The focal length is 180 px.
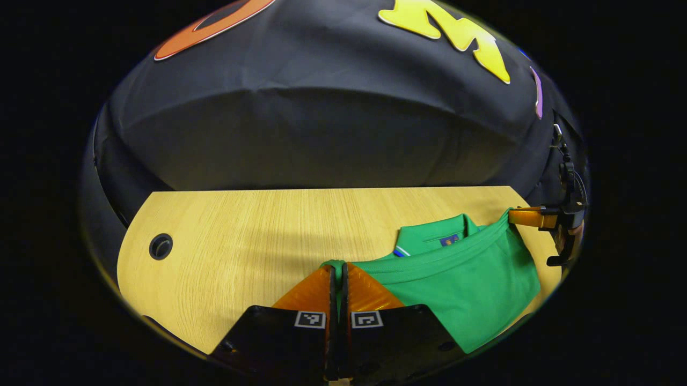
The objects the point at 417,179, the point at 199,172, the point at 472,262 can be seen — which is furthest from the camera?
the point at 417,179

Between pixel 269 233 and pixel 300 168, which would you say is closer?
pixel 269 233

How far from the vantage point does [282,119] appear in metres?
0.193

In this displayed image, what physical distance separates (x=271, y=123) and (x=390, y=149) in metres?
0.181

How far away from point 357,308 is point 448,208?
0.277m

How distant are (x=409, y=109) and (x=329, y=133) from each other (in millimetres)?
123

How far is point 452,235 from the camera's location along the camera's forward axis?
8.48 inches

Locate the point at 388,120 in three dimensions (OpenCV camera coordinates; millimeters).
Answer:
(67, -121, 216)

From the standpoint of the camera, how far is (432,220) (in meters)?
0.244

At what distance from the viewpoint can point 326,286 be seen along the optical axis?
0.338 feet

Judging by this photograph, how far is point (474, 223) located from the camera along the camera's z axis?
243 millimetres

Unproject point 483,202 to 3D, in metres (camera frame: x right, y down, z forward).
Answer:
(0.340, 0.019, 0.308)

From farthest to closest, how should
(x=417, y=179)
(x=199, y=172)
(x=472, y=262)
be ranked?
(x=417, y=179) > (x=199, y=172) > (x=472, y=262)

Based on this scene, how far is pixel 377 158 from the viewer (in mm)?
262

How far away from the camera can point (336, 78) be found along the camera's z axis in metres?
0.166

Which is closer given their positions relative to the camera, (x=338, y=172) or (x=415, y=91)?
(x=415, y=91)

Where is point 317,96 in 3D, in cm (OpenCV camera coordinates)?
(-3.0, -14.1, 18.0)

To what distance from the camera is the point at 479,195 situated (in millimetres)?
331

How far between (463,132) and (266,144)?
33.7 centimetres

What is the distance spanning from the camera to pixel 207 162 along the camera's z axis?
8.10 inches

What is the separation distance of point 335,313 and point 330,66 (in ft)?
0.872

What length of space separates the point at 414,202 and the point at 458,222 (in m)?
0.088

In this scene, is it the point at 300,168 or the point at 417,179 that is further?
the point at 417,179
